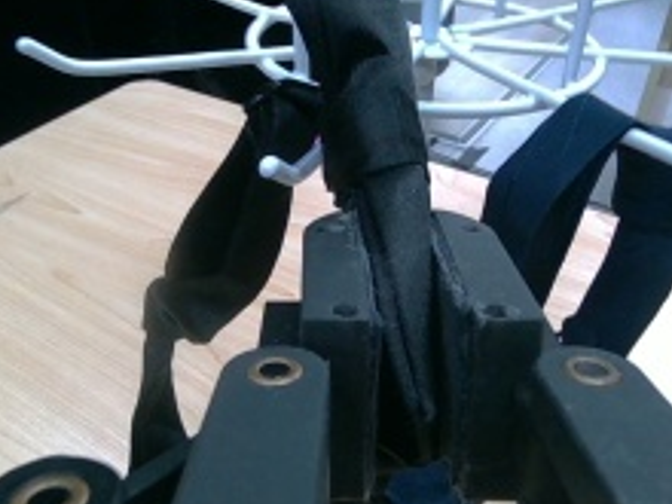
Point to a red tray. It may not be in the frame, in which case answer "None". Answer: None
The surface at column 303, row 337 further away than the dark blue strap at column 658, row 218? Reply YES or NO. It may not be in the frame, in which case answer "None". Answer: NO
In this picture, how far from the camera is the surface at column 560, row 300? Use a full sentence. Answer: Seen from the camera, the surface at column 560, row 300 lies at a depth of 39.8 centimetres.
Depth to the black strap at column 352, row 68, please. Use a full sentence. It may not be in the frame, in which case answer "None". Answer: The depth of the black strap at column 352, row 68 is 9.2 centimetres.
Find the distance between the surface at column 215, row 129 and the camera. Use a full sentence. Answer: In this image, the depth of the surface at column 215, row 129 is roughly 55.9 centimetres.
